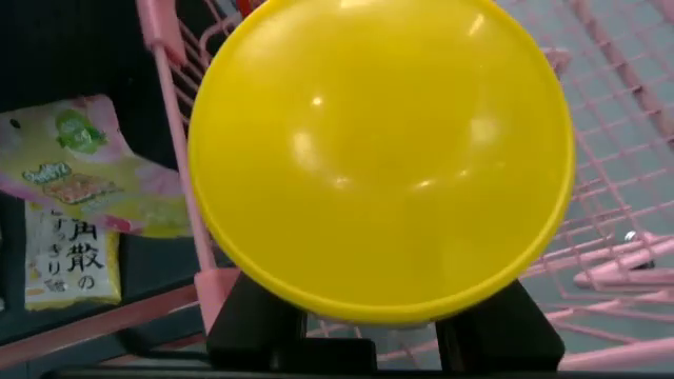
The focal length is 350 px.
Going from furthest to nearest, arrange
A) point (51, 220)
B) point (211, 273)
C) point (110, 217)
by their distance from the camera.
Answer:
point (51, 220), point (110, 217), point (211, 273)

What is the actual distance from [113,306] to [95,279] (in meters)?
0.040

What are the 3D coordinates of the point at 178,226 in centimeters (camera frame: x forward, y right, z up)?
(39.1, -17.5, -4.1)

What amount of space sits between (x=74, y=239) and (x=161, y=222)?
5.89 inches

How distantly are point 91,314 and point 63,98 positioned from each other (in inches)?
11.66

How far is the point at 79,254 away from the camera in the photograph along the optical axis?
427 millimetres

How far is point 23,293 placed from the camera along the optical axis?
0.459 m

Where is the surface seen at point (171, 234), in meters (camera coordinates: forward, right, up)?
(0.406, -0.190, -0.051)

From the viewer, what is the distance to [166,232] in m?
0.398

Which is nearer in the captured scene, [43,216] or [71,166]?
[71,166]

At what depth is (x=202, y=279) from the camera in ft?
0.567

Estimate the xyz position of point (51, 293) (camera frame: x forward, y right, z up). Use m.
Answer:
(0.429, -0.347, -0.126)

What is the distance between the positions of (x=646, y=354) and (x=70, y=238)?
537 mm

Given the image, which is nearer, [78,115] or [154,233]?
[78,115]

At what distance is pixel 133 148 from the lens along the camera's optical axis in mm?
267

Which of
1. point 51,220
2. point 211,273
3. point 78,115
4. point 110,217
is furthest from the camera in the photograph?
point 51,220

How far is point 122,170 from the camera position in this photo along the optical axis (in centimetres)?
28.4

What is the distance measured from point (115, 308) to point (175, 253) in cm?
10.1

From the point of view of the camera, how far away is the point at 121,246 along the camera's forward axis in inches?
17.34

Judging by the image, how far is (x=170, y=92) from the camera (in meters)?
0.212

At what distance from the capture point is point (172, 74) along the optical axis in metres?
0.229

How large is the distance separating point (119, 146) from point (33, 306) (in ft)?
1.072

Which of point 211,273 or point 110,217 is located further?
point 110,217
